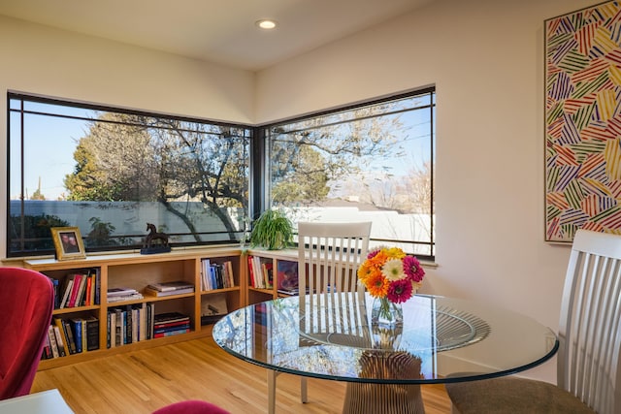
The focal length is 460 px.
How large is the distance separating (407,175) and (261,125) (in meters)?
1.94

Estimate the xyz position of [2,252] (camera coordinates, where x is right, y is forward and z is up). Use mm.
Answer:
(-2236, 3344, -331)

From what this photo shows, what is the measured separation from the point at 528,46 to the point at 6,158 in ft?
11.9

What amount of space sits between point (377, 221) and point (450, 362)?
2349mm

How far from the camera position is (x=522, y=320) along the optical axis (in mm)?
1846

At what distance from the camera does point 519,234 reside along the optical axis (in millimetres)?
2672

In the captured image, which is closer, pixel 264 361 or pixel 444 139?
pixel 264 361

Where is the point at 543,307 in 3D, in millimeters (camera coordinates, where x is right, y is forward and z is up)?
(1293, 2553, -559)

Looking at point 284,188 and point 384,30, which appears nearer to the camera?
point 384,30

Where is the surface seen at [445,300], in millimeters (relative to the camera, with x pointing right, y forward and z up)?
(662, 2252, -455)

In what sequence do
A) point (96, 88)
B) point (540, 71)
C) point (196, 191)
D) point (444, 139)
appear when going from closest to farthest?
point (540, 71), point (444, 139), point (96, 88), point (196, 191)

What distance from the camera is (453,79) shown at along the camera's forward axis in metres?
3.02

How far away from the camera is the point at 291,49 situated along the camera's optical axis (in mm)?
4109

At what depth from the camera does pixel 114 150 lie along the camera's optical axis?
13.0 feet

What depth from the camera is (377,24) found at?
352 cm

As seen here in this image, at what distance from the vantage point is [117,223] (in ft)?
13.1

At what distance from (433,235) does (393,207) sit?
431 mm

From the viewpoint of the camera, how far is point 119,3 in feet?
10.3

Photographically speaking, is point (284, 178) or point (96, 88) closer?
point (96, 88)

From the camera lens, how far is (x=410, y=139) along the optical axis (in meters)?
3.43

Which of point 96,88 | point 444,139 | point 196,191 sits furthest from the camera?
point 196,191

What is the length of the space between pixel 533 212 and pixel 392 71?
1466mm

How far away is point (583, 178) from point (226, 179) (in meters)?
3.25
